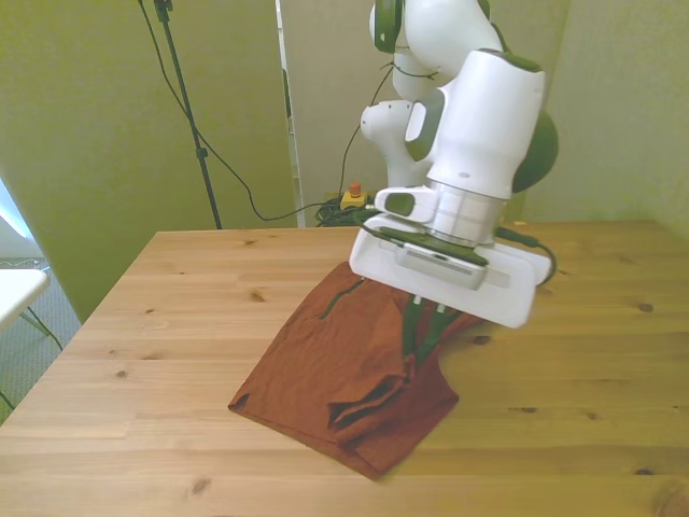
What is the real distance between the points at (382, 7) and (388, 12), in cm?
1.5
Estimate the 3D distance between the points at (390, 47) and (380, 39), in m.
0.026
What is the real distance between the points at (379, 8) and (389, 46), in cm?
6.8
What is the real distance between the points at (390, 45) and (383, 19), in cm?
5.0
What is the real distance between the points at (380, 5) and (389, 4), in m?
0.017
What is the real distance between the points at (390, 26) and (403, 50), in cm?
6.7
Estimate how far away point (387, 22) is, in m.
0.738
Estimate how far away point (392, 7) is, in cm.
72.0
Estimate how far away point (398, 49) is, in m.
0.791
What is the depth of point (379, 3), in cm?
73.6
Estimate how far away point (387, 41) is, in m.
0.770
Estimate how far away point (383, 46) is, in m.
0.787
